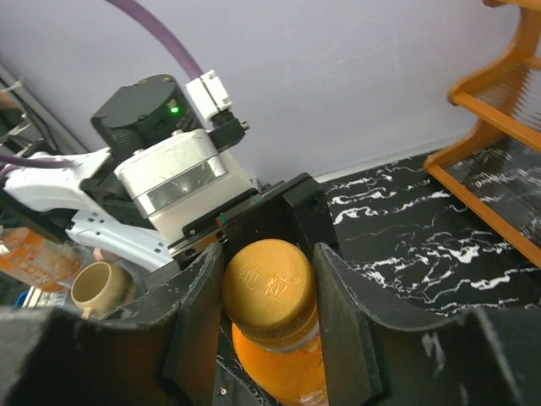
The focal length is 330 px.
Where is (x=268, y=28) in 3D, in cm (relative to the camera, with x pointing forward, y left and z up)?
(53.2, 0.9, 28.8)

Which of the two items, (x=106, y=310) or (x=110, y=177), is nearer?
(x=110, y=177)

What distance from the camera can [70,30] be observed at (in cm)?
50.7

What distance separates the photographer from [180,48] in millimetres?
150

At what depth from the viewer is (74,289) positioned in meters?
0.608

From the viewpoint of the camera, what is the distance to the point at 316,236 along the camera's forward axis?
0.631ft

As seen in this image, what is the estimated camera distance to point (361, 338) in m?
0.063

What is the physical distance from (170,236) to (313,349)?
9.7cm

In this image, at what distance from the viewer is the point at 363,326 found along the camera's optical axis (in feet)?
0.208

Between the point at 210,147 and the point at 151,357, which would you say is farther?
the point at 210,147

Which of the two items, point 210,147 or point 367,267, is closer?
point 210,147

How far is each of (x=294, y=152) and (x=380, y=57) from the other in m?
0.249

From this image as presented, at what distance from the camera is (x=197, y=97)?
15.0 centimetres

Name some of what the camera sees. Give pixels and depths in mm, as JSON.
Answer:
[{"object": "orange cap", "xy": [269, 292], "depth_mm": 122}]

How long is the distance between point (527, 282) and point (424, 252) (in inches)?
5.51

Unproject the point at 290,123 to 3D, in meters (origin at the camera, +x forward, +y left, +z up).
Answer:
(0.666, -0.033, 0.168)

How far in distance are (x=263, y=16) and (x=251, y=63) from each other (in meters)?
0.078

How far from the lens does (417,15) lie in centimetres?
53.1
